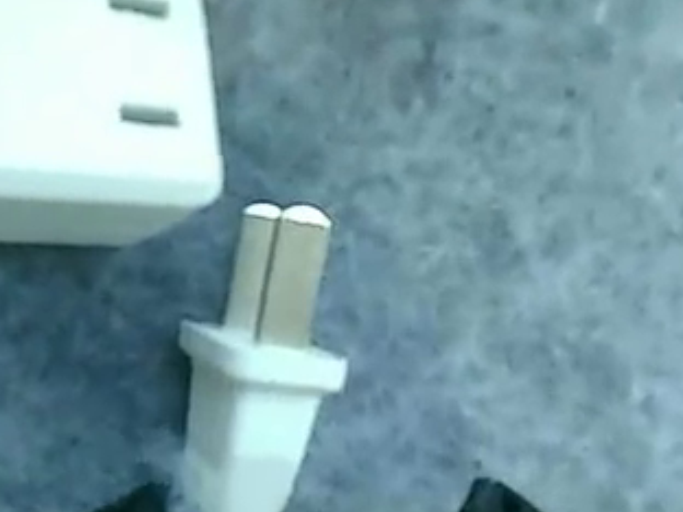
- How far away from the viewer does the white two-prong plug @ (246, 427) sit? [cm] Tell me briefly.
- Estimated at 12.0 cm.
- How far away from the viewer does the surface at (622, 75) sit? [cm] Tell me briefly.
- Estimated at 14.1 cm.
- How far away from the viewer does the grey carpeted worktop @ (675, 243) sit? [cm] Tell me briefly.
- Estimated at 14.3 cm.
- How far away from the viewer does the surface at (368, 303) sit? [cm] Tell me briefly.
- Estimated at 13.5 cm.
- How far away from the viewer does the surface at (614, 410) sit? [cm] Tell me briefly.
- Estimated at 14.2 cm.
